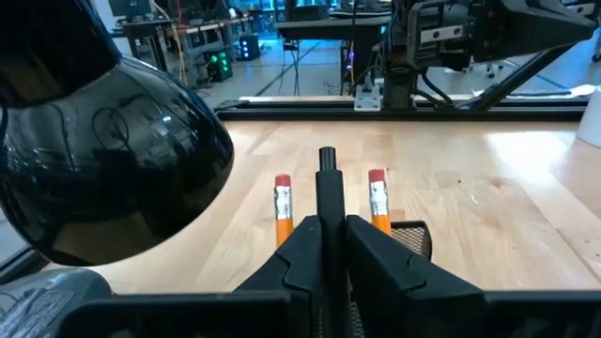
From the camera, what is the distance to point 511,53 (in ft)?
0.846

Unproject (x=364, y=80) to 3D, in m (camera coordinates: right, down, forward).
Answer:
(0.131, -0.194, 0.641)

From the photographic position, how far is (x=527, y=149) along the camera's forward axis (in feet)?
1.426

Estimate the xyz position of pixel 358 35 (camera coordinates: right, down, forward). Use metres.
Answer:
(0.184, -0.456, 1.010)

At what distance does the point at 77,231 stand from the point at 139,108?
0.068 meters

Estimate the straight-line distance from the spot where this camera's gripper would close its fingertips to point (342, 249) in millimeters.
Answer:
11

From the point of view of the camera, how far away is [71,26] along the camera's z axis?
0.428ft

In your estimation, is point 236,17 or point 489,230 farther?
point 236,17

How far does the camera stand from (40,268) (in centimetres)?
28.5

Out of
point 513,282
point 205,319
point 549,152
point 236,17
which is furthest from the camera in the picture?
point 236,17

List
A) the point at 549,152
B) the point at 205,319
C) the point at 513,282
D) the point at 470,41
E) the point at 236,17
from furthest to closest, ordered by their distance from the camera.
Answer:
the point at 236,17 > the point at 549,152 > the point at 470,41 > the point at 513,282 > the point at 205,319

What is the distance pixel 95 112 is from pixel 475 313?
0.541 feet

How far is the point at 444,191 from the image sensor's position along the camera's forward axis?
0.361m

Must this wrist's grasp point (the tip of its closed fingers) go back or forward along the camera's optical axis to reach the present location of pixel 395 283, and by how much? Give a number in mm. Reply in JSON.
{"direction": "back", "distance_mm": 48}

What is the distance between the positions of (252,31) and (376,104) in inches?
185.44

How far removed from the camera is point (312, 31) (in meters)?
1.094

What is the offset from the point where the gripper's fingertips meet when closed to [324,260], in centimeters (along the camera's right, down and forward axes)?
(-0.3, 1.0, -0.9)

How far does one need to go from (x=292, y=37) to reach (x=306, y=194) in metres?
0.949

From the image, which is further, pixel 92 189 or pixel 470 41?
pixel 470 41

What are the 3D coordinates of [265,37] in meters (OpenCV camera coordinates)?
(-0.600, -2.150, 4.826)

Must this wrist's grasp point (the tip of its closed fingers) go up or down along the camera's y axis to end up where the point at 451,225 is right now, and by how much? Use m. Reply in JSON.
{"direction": "down", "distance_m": 0.035}

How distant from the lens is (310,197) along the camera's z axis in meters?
0.369

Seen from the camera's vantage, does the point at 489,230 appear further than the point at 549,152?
No

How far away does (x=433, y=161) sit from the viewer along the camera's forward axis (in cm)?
42.8

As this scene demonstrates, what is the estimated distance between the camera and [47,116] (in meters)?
0.135

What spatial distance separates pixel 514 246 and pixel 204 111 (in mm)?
290
